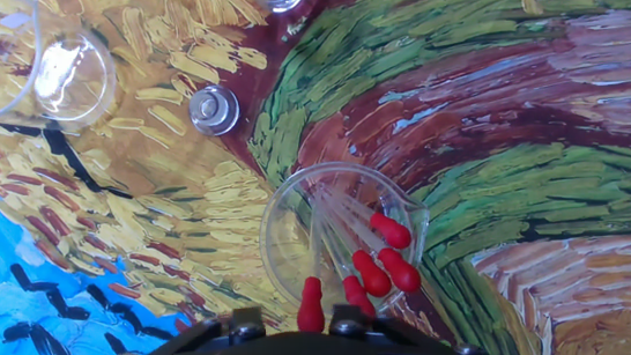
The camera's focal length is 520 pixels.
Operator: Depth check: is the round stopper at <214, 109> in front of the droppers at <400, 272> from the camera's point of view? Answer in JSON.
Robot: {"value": false}
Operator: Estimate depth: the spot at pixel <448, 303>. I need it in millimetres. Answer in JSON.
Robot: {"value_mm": 381}
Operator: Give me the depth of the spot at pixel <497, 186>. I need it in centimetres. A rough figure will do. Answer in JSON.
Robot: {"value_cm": 38}
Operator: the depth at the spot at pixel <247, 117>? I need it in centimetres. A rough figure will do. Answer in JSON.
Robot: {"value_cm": 39}
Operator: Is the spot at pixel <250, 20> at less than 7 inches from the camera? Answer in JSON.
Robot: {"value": false}
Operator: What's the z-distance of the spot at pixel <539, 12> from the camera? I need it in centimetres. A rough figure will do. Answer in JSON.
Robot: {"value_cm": 37}
